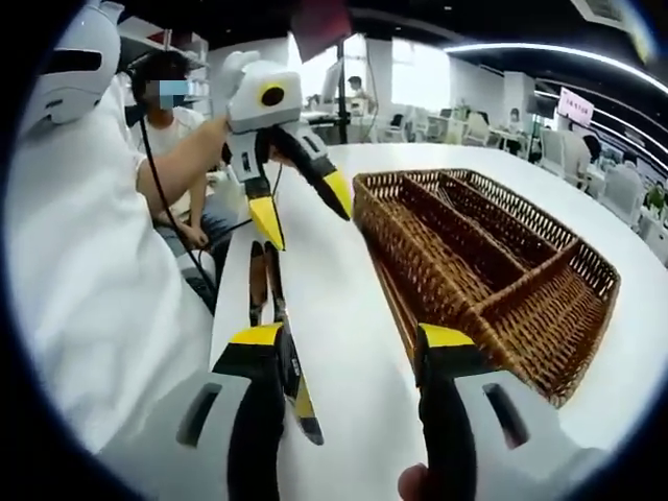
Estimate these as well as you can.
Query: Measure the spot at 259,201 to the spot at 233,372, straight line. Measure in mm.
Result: About 152 millimetres, straight-line.
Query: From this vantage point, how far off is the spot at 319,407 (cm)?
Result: The camera is 12.5 centimetres from the spot at 319,407.
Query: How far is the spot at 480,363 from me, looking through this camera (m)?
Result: It's 0.063 metres away.
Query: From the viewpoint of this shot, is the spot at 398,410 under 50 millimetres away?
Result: no
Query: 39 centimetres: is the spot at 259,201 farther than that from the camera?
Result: no
